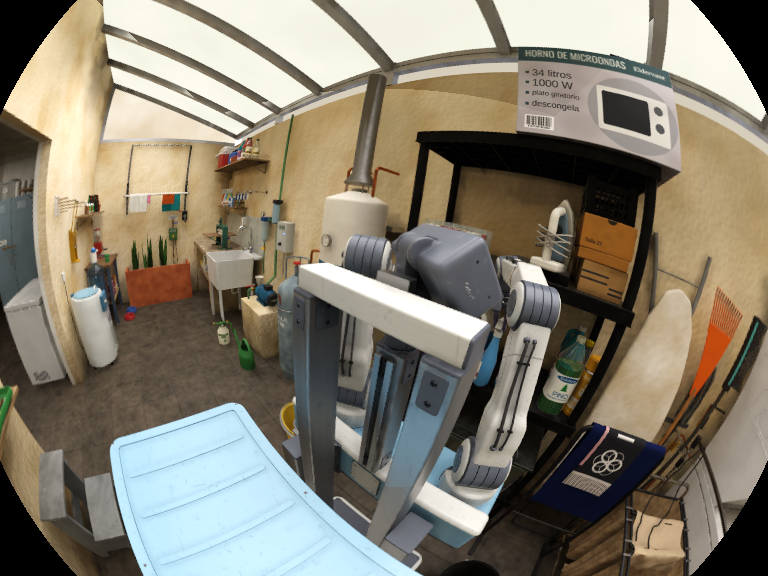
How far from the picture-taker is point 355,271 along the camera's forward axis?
1.618 ft

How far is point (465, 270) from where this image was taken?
248mm

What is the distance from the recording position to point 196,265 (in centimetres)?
341.7

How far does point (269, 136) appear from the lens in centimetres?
243.0

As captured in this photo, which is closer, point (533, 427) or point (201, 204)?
point (533, 427)

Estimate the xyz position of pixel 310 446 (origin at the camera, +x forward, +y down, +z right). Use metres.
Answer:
(0.390, 0.291, -0.135)

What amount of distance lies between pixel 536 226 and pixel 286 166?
89.95 inches

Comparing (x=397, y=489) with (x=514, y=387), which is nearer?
(x=397, y=489)

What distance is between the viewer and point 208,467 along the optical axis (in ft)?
0.87

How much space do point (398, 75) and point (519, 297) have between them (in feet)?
5.86

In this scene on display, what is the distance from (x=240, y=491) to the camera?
0.25m

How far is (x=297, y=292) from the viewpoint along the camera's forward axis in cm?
31.6

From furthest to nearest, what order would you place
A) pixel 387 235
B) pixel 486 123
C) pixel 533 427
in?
pixel 387 235 → pixel 486 123 → pixel 533 427

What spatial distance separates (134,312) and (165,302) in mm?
574

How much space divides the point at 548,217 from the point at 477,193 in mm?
379

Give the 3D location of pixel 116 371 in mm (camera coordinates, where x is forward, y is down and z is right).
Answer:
(1363, 807, -2584)

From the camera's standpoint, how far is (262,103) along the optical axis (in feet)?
6.71

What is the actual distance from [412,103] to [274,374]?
8.002 feet

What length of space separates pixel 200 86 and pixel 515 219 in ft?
11.56

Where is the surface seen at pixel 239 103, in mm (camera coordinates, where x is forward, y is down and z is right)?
(2172, -2262, -1772)

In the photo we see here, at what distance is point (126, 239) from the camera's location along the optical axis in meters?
2.32

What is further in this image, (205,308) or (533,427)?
(205,308)

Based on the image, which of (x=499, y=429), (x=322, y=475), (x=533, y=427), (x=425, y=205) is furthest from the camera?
(x=425, y=205)
